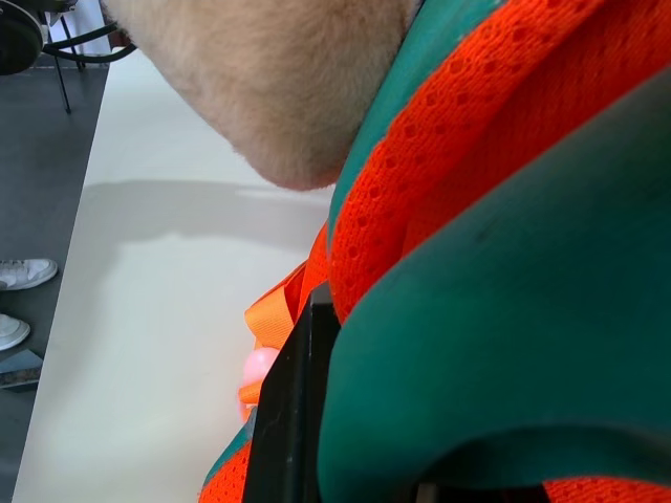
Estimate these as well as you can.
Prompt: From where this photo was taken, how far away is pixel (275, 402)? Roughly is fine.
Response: 7 cm

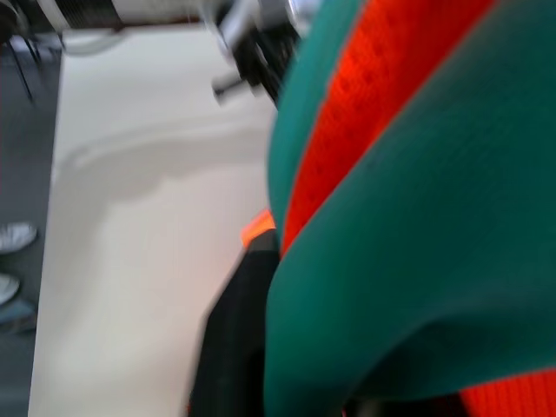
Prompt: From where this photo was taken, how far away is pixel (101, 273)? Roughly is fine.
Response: 27 cm

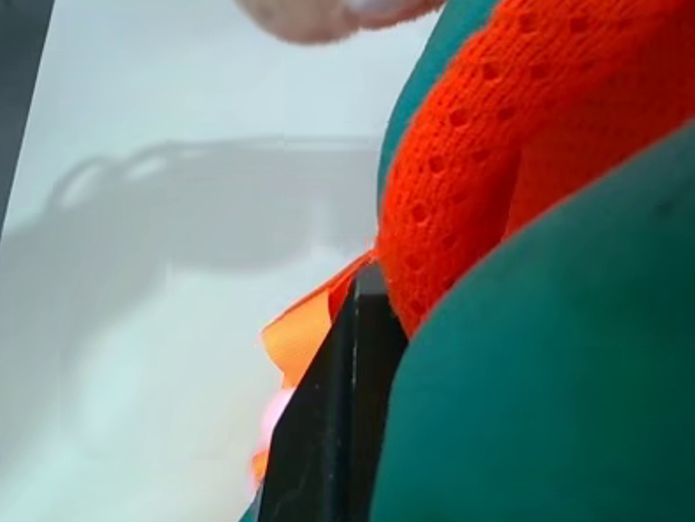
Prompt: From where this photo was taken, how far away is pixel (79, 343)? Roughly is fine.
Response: 29 cm

